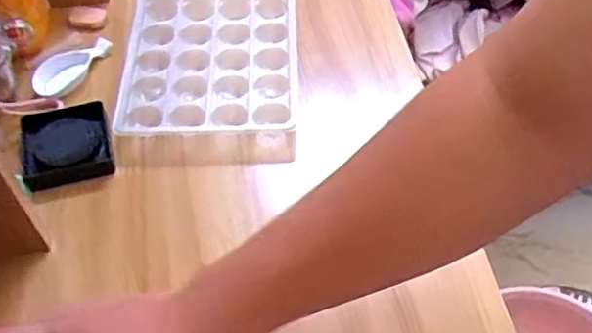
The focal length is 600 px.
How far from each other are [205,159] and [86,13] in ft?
0.75

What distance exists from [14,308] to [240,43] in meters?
0.33

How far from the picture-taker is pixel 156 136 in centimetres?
54.7

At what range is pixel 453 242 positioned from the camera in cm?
36.1

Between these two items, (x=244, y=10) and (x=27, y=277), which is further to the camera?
(x=244, y=10)

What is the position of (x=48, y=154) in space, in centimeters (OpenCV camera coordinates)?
(-22.3, -1.1, 54.7)

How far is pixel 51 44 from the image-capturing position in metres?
0.66

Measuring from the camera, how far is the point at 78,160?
55.5cm

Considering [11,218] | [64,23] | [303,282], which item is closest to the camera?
[303,282]

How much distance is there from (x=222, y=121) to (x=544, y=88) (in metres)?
0.33

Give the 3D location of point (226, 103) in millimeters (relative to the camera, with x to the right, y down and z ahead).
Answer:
(-67, -60, 583)

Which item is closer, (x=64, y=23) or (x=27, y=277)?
(x=27, y=277)

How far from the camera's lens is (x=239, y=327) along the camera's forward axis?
0.37 m

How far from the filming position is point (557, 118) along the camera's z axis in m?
0.32

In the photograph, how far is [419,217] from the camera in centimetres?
35.7

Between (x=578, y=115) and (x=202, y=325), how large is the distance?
0.826 ft

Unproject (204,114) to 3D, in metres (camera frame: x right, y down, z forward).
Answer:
(-0.088, -0.050, 0.579)

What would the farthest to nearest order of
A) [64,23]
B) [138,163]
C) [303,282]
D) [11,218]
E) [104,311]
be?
[64,23]
[138,163]
[11,218]
[104,311]
[303,282]

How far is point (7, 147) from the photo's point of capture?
0.55 metres

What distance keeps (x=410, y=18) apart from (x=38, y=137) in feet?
2.27

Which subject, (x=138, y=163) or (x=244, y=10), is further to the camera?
(x=244, y=10)

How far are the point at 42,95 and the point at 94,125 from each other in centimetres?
7.0

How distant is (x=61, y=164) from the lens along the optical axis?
551 mm
